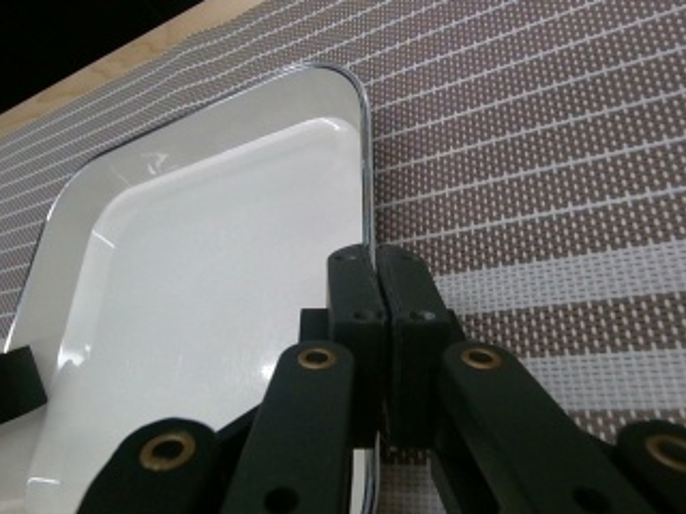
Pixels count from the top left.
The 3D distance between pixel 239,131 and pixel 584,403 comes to 14 centimeters.
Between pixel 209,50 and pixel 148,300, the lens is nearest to pixel 148,300.
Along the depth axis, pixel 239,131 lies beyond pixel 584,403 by 8 centimeters.
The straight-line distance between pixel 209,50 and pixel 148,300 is 13 centimeters.
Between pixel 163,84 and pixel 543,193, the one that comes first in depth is pixel 543,193.
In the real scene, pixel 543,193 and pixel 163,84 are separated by 20 centimeters, point to point.
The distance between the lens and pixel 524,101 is 13 centimeters.
